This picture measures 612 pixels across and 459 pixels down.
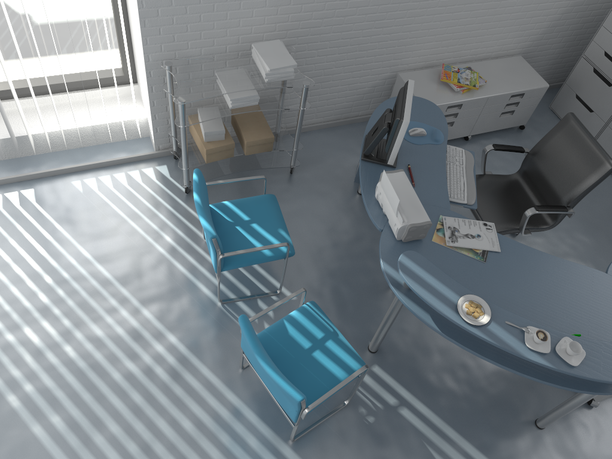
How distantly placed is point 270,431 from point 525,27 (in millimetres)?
3750

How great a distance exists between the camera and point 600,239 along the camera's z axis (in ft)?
13.3

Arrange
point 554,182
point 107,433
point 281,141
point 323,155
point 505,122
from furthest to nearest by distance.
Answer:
point 505,122
point 323,155
point 281,141
point 554,182
point 107,433

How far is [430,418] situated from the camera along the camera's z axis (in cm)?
303

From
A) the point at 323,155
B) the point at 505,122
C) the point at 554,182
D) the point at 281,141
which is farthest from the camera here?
the point at 505,122

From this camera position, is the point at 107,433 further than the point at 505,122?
No

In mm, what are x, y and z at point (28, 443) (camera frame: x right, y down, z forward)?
(-1399, 1077, 2670)

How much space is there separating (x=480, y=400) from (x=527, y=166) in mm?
1611

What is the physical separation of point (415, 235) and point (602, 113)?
2.78 metres

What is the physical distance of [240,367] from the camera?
9.92ft

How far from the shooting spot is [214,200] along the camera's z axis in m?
3.77

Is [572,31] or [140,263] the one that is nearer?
[140,263]

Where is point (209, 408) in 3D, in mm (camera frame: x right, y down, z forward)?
(-528, 979, 2898)

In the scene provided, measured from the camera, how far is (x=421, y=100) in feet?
11.7

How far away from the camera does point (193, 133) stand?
3.64 m

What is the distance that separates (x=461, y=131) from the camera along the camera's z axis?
4.41 meters

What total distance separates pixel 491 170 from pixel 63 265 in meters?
3.30

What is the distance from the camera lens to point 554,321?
2.63m

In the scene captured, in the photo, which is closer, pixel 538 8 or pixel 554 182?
pixel 554 182

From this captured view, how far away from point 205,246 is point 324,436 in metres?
1.42

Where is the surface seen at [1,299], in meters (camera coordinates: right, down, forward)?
(-1.79, 0.41, 3.11)

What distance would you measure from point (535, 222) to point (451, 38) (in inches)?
64.5

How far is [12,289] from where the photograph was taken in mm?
3155
